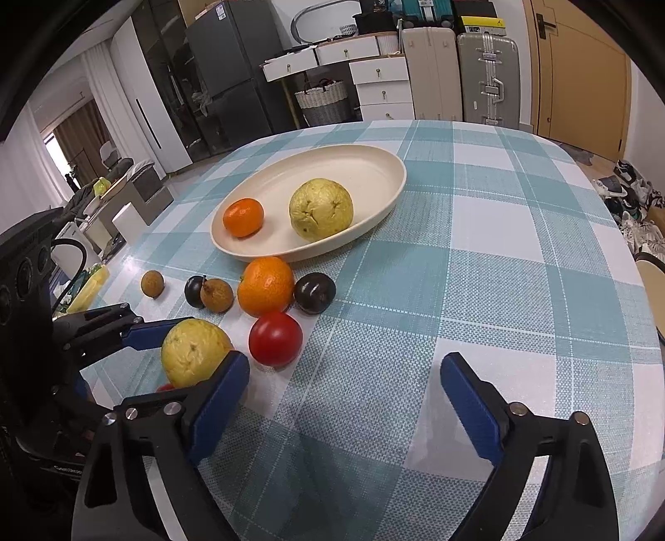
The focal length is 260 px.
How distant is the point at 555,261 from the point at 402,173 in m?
0.166

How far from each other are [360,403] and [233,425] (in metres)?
0.087

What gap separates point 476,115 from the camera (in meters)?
1.197

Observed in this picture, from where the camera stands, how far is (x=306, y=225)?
0.631 feet

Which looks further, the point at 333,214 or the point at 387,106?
the point at 387,106

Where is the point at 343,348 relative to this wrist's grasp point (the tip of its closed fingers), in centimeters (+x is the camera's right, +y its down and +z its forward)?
(-0.2, 0.3, 3.2)

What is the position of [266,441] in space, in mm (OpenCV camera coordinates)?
(-48, 94, 130)

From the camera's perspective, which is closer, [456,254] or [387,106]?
[456,254]

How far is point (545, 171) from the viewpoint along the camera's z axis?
0.802ft

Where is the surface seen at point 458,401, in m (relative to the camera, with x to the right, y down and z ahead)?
(0.048, 0.048, 0.092)

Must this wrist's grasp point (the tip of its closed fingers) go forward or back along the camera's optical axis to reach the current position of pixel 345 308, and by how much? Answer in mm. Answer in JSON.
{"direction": "forward", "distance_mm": 52}

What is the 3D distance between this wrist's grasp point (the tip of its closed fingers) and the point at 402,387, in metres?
0.039

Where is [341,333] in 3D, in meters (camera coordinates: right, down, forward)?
(-0.002, 0.031, 0.169)

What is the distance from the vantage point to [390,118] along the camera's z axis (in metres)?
1.515

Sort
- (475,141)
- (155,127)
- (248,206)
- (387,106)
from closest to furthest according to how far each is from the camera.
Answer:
(248,206) < (475,141) < (387,106) < (155,127)

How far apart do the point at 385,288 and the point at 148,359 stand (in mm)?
235

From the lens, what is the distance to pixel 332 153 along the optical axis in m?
0.317

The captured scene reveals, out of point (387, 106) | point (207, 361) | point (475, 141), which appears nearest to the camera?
point (207, 361)

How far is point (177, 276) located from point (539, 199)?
43.1cm

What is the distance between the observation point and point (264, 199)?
306 mm

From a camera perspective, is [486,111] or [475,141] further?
[486,111]

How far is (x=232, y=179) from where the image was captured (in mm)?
417

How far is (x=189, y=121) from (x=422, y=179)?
318.1 cm

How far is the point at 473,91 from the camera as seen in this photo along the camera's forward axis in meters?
1.075

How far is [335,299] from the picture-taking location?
18.8 cm

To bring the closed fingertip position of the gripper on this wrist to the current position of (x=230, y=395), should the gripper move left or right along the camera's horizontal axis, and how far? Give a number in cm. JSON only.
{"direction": "left", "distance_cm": 5.0}

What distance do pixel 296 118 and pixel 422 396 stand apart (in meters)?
2.289
